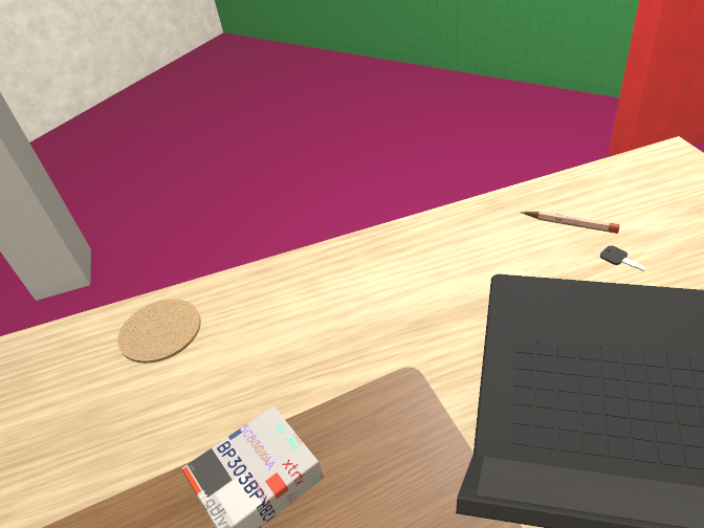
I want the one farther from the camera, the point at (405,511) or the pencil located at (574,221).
pencil located at (574,221)

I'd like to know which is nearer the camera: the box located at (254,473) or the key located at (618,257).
box

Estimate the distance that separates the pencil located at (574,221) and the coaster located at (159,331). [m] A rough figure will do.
0.48

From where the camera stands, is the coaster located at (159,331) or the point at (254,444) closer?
point at (254,444)

